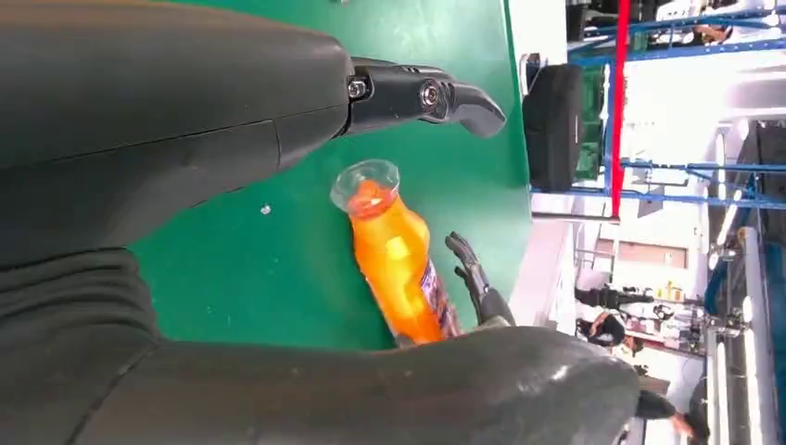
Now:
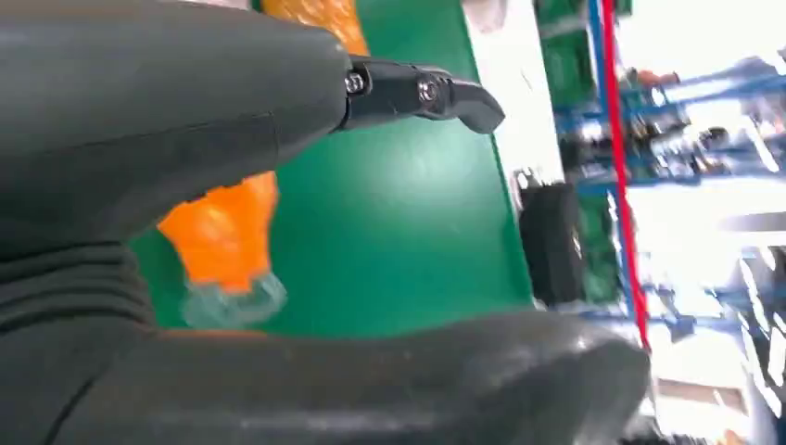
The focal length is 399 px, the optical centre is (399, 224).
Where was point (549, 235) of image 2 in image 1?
[551, 121]
